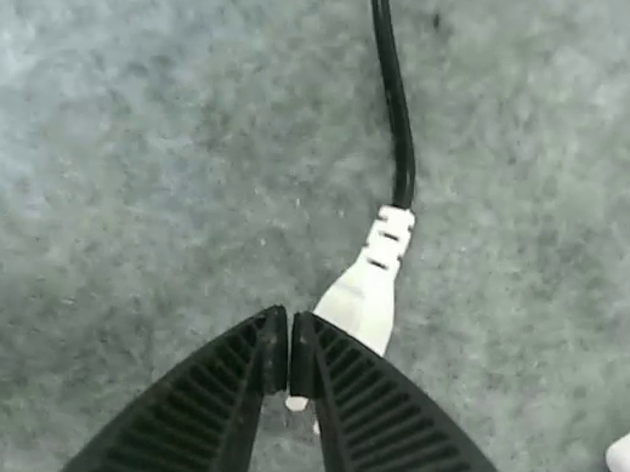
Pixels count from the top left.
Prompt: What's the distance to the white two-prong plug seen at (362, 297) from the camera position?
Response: 5.6 inches

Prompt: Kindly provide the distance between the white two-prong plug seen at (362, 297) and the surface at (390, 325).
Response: 0.4 inches

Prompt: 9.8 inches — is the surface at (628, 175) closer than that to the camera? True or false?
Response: True

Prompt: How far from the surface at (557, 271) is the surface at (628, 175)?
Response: 1.2 inches

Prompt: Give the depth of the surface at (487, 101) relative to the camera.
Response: 5.6 inches

